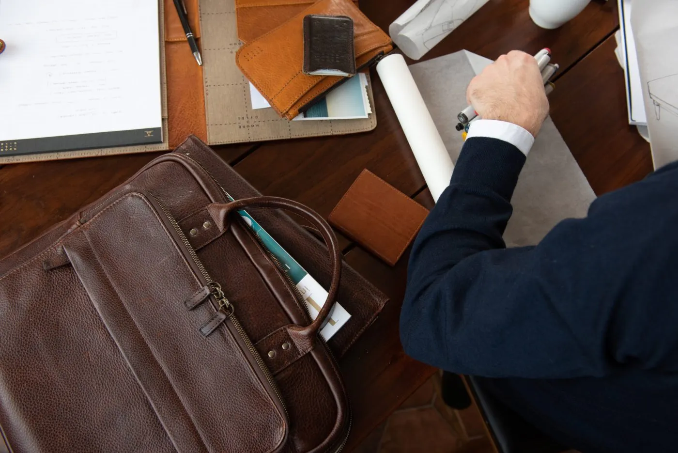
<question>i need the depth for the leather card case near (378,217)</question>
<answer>70.8 centimeters</answer>
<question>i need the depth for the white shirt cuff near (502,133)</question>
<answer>62.9 centimeters</answer>
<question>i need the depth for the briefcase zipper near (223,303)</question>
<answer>58.8 centimeters</answer>
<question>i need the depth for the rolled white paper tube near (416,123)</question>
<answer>72.9 centimeters</answer>
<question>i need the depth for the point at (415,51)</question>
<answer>77.9 centimeters</answer>
